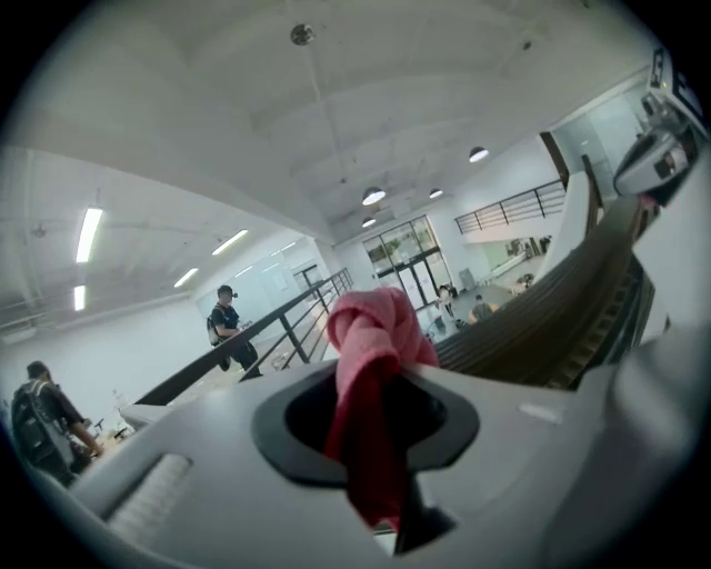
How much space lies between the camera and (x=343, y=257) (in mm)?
7562

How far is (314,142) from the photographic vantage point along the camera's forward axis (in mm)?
2793

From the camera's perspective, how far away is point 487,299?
19.285 ft

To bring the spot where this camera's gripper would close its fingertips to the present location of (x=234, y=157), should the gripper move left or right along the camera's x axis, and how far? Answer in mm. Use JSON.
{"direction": "left", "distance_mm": 1227}

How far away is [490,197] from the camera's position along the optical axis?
15.366 feet

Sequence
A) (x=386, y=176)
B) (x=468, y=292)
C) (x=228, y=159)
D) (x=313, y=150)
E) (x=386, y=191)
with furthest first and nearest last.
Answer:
(x=468, y=292) → (x=386, y=191) → (x=386, y=176) → (x=313, y=150) → (x=228, y=159)

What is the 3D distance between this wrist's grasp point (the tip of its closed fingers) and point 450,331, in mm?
6547

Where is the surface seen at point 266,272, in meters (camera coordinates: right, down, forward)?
(-2.714, -0.078, 4.626)

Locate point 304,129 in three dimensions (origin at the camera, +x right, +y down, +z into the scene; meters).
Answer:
(-0.930, -2.607, 2.346)

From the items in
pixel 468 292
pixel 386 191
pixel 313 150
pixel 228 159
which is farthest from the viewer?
pixel 468 292

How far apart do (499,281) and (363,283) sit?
6.64 meters

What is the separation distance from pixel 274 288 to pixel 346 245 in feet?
12.78

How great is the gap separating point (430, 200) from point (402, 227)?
73.46 inches

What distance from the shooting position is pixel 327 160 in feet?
11.44

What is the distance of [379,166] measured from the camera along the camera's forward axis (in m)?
4.53

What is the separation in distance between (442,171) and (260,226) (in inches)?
282.15

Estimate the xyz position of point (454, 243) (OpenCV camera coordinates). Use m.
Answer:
(4.845, -1.563, 7.529)

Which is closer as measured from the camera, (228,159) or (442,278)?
(228,159)

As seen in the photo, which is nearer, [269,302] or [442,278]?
[269,302]

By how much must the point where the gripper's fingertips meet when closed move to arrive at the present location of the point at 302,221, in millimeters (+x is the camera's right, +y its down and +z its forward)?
(-1046, -1082, 2920)

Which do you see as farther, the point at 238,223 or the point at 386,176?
the point at 386,176

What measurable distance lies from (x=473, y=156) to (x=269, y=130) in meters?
4.46

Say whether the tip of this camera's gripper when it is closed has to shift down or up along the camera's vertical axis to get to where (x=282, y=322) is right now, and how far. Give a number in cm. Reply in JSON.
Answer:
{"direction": "down", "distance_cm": 37.1}

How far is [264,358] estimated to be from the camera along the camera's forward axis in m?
1.00

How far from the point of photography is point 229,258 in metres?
4.64

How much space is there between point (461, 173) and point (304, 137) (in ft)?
20.65

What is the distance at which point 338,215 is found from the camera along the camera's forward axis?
6.81 metres
